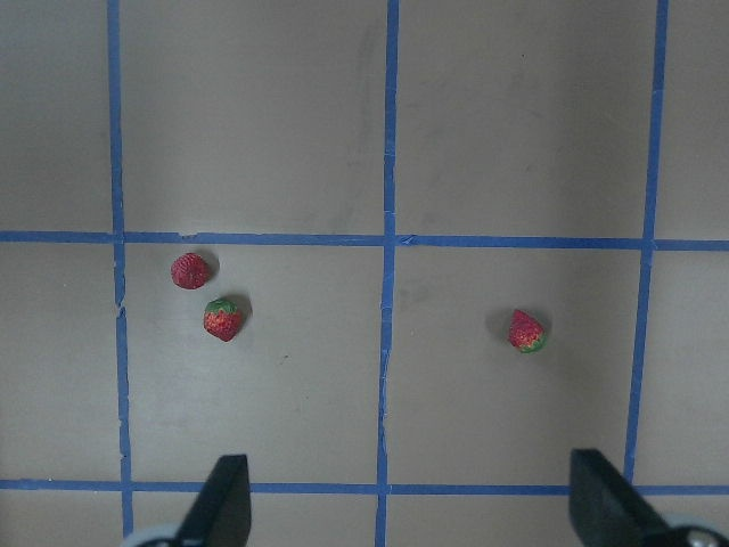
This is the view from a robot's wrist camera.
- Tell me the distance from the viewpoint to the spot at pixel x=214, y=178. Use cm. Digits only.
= 47.2
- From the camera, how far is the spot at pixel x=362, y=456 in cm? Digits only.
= 50.4
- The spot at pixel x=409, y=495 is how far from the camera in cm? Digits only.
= 51.0
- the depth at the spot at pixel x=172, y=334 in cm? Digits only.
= 48.9
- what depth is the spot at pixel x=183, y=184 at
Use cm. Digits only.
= 47.2
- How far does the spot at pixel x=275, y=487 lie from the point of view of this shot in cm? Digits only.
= 50.7
